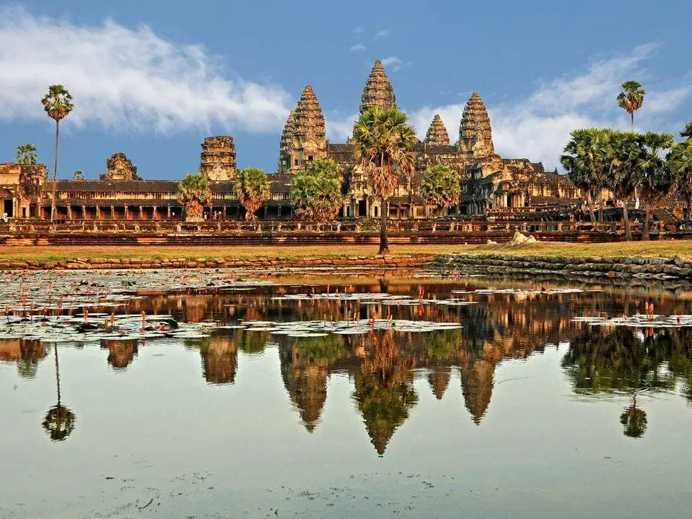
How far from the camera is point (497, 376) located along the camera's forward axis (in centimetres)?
1140

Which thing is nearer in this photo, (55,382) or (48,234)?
(55,382)

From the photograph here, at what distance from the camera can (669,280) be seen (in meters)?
30.9

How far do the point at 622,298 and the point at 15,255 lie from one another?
1378 inches

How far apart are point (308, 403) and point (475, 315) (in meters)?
10.0

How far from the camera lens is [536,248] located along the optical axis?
47.0 metres

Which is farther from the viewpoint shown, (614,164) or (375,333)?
(614,164)

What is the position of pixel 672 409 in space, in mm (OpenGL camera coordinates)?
(3328, -1534, -9179)

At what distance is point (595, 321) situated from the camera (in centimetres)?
1745

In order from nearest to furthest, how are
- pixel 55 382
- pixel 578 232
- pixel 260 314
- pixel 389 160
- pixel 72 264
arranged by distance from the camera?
pixel 55 382 → pixel 260 314 → pixel 72 264 → pixel 389 160 → pixel 578 232

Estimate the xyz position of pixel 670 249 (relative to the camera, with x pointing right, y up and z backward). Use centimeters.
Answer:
(1388, 43, -3846)

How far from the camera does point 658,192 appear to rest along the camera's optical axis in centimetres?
6765

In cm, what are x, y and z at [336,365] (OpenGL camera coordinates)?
(-12, -143, -1210)

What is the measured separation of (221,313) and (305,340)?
553 centimetres

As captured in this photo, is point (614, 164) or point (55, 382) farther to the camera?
point (614, 164)

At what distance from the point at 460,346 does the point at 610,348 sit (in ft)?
7.46

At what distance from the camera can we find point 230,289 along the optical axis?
27786 millimetres

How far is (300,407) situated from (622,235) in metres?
62.7

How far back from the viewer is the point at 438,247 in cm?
6079

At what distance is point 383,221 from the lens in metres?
54.4

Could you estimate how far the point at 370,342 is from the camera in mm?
14341

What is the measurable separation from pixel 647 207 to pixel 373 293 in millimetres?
45527

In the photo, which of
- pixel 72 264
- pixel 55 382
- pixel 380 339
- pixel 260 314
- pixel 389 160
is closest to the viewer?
pixel 55 382
